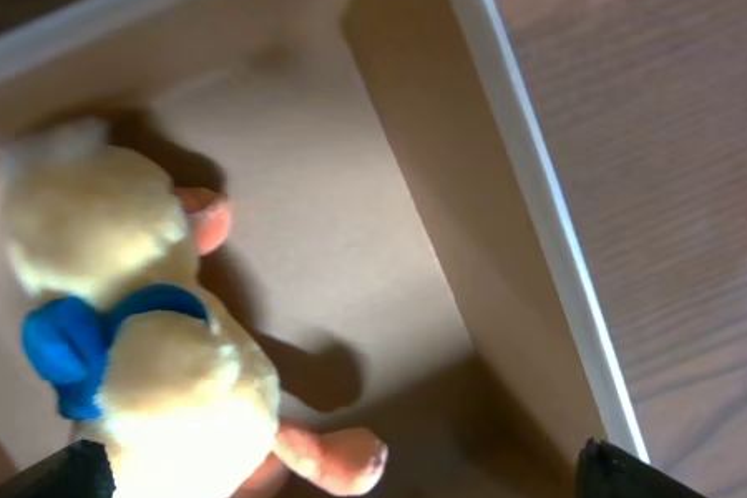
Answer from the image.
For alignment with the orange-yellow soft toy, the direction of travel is left.
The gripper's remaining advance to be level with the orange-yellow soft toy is 3 cm.
